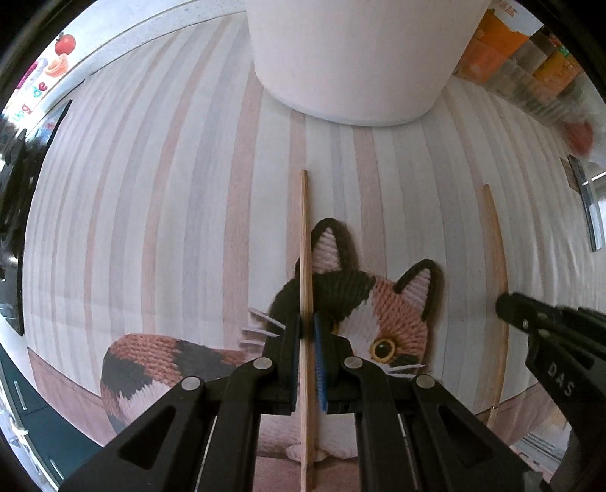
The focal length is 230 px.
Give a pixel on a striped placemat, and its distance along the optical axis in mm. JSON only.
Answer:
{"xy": [171, 227], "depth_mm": 147}

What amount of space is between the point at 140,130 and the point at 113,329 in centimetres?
18.3

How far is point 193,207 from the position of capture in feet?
0.49

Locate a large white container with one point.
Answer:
(352, 57)

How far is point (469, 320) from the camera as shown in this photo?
0.15 metres

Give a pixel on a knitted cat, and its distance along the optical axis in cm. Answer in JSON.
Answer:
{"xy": [383, 314], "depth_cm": 13.9}

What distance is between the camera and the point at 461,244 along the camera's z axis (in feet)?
0.49

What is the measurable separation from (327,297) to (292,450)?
0.377 ft

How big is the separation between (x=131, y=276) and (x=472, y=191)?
0.29 meters

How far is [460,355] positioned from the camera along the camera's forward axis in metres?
0.14

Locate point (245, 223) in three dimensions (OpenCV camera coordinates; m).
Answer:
(-0.039, -0.022, 0.148)

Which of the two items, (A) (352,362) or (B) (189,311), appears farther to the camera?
(B) (189,311)

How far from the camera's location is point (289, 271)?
14.5 cm

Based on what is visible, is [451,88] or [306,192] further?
[451,88]

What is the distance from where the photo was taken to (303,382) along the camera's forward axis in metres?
0.13

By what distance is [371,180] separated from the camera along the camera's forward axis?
0.15 metres

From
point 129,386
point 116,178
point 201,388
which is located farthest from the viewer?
point 116,178

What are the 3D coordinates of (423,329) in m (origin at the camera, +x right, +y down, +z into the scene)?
(0.082, 0.050, 0.140)

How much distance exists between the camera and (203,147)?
15.4 cm

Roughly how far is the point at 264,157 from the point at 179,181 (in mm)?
67
